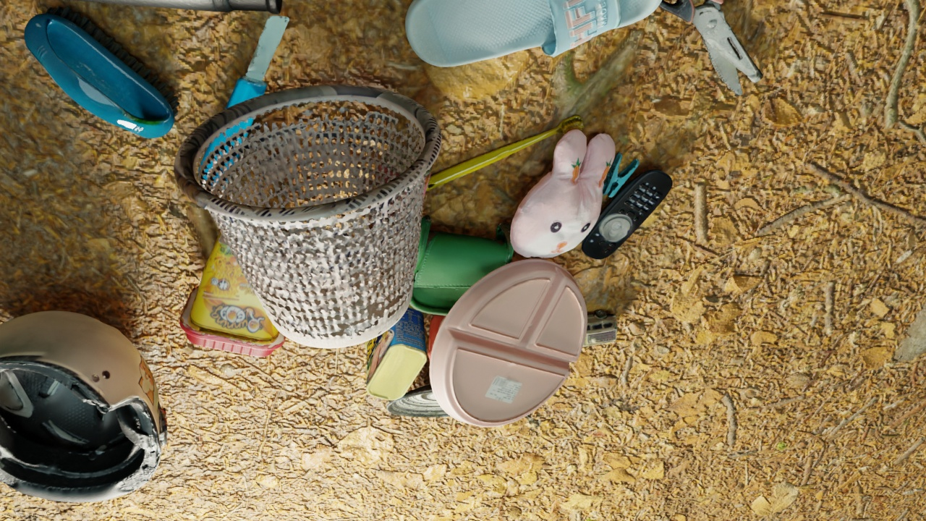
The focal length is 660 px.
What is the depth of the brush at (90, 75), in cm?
61.8
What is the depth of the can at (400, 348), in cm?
85.4
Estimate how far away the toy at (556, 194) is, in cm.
74.9
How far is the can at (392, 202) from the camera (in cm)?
74.7
